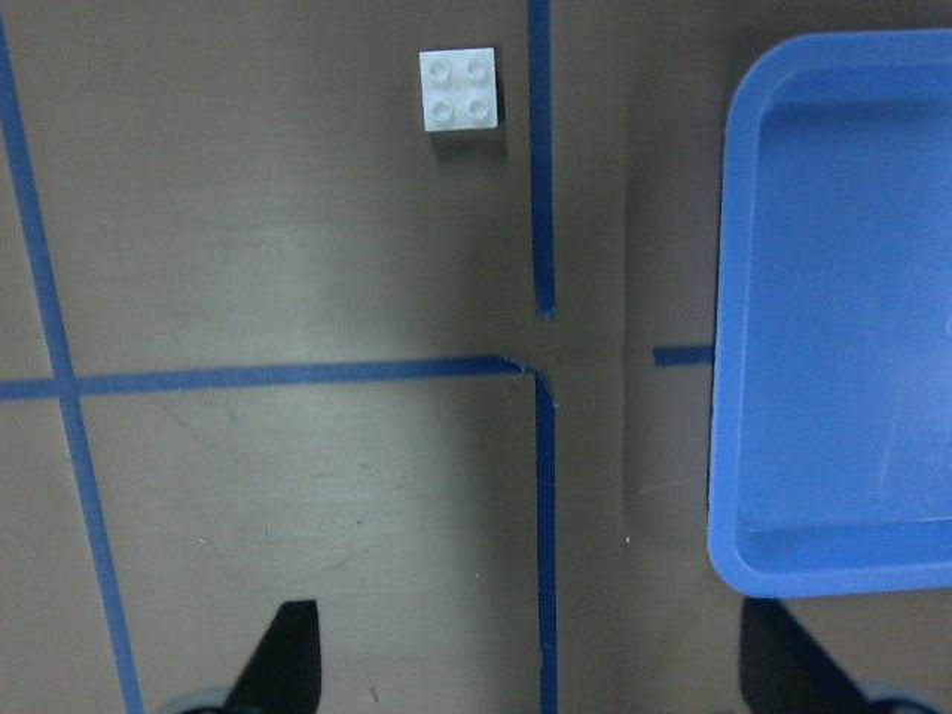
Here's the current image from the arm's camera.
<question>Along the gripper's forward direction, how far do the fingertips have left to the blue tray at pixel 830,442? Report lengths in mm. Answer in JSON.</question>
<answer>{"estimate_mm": 211}</answer>
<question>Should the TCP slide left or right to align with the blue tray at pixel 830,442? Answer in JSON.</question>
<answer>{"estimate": "right"}</answer>
